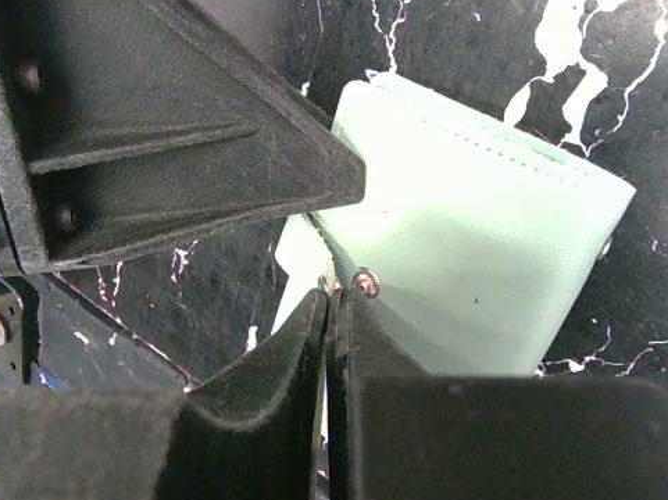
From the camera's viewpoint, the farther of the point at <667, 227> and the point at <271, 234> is the point at <271, 234>.
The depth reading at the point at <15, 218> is 11.0 centimetres.
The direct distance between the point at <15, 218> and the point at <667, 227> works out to 14.3 centimetres.
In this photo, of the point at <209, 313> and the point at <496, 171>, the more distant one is the point at <209, 313>.
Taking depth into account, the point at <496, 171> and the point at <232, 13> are 10.4 centimetres apart.
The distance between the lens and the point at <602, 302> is 13.8 centimetres.
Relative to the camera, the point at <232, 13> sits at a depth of 17.7 centimetres.
